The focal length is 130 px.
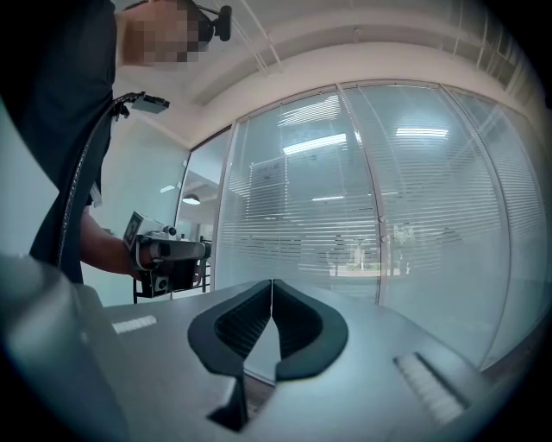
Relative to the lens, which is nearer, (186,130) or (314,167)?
(314,167)

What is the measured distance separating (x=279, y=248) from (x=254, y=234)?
0.661 ft

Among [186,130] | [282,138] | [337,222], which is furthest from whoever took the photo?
[186,130]

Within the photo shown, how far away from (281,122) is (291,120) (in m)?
0.093

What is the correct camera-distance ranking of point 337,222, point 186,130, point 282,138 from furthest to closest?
point 186,130 > point 282,138 > point 337,222

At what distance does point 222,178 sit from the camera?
3.516ft

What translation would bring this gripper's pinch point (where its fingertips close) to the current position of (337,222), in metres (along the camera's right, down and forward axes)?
(0.340, -0.033, 0.545)

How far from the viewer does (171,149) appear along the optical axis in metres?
1.375

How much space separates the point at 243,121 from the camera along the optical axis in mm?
1181

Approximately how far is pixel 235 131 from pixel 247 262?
50.09 inches

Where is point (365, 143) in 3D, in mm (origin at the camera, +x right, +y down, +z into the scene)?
(537, -445, 620)

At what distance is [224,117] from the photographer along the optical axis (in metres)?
1.297

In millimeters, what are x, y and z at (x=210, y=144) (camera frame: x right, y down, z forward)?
(-825, -954, 1449)

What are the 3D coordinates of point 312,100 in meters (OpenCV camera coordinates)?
(0.322, -1.009, 0.863)

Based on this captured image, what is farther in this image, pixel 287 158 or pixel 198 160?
pixel 198 160

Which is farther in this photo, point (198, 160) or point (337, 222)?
point (198, 160)

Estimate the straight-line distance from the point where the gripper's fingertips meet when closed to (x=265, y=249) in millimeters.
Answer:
708

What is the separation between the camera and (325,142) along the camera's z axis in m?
0.756

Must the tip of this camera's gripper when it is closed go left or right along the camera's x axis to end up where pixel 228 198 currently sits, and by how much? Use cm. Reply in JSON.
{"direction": "left", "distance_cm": 36.6}

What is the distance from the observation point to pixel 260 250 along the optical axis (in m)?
0.811

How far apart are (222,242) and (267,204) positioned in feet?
1.513

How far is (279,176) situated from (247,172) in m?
0.294

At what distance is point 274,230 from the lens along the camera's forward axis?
2.619ft

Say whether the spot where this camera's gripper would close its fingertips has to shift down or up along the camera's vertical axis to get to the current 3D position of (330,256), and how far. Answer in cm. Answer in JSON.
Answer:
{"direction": "down", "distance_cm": 14.6}

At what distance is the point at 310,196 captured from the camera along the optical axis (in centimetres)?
74.3

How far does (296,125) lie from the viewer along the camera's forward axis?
0.880 meters

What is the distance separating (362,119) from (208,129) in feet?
5.660
